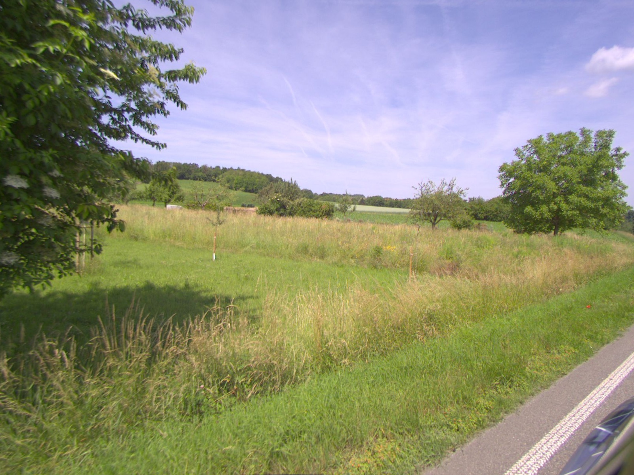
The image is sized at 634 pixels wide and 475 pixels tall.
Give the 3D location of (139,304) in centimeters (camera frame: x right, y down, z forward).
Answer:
(-436, 158, 939)

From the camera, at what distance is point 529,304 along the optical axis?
8735mm

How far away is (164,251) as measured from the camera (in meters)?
18.6

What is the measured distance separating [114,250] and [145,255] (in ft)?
8.51

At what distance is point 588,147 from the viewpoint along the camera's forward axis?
113 ft

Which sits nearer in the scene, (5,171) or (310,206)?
(5,171)

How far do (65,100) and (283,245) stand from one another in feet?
53.9

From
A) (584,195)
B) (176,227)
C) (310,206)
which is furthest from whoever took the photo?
(310,206)

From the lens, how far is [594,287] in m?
11.2

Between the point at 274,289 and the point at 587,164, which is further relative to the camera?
the point at 587,164

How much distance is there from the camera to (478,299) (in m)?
8.44

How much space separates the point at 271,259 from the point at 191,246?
518 centimetres

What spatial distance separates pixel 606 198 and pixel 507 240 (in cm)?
1760

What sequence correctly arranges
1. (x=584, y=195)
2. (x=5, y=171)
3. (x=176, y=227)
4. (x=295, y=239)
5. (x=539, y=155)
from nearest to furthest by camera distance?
(x=5, y=171), (x=295, y=239), (x=176, y=227), (x=584, y=195), (x=539, y=155)

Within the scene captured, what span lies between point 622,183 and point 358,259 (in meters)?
28.9

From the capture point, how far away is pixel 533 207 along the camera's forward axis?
108 ft

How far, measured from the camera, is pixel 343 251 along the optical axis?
58.6ft

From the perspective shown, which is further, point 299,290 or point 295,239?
point 295,239

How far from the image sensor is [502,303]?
27.7 feet

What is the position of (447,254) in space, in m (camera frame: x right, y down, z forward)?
(5.29, 0.68, 16.44)

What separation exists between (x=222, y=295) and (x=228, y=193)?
141 ft

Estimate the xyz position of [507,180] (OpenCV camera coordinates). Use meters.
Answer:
(16.84, -4.91, 36.18)

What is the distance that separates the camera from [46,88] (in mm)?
2545
